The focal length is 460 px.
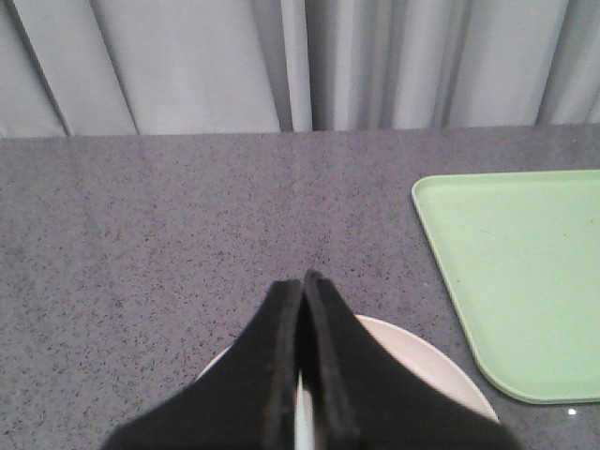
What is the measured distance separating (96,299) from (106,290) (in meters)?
0.012

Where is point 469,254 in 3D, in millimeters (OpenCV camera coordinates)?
(154, 46, 422)

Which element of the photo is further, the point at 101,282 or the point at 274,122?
the point at 274,122

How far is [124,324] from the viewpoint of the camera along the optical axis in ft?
1.216

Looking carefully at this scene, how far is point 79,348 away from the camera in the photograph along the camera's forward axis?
0.353 m

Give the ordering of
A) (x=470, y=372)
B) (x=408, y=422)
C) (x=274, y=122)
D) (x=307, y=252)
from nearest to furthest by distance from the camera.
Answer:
(x=408, y=422) < (x=470, y=372) < (x=307, y=252) < (x=274, y=122)

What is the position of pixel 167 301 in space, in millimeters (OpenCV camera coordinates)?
(-112, 82, 389)

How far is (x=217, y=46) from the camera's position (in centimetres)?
56.2

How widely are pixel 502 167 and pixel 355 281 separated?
26.3 cm

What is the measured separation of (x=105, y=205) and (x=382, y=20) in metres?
0.396

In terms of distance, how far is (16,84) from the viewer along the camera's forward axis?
1.900ft

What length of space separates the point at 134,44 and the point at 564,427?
564 millimetres

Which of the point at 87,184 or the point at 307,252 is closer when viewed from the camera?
the point at 307,252

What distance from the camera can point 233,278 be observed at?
0.408m

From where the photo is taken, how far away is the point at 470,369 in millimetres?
330

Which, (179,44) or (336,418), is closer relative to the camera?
(336,418)

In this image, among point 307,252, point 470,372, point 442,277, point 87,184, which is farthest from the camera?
point 87,184

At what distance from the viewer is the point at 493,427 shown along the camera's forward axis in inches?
2.39

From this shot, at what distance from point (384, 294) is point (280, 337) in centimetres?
31.5

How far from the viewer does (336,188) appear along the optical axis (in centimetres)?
51.8

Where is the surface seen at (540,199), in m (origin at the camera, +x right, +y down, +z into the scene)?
(0.250, -0.005, 0.484)

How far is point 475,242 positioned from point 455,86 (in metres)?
0.275

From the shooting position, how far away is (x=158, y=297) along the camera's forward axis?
393mm
